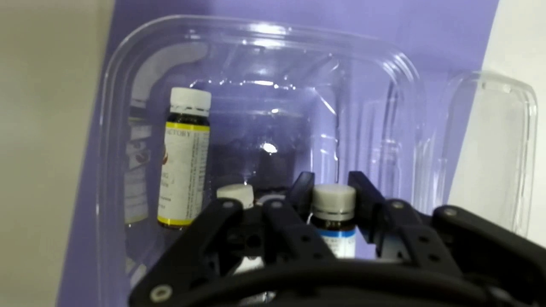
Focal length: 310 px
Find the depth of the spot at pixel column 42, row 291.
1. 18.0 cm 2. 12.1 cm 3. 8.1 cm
1. 18.0 cm
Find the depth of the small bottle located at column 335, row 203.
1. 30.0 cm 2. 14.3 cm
2. 14.3 cm
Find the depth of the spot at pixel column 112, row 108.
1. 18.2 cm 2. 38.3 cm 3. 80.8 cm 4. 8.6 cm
1. 18.2 cm
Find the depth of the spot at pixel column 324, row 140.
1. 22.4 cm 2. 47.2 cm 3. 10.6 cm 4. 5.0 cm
1. 22.4 cm
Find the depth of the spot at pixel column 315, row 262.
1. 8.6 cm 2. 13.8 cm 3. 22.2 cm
1. 8.6 cm
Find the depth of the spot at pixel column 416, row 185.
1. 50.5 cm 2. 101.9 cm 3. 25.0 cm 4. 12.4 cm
3. 25.0 cm
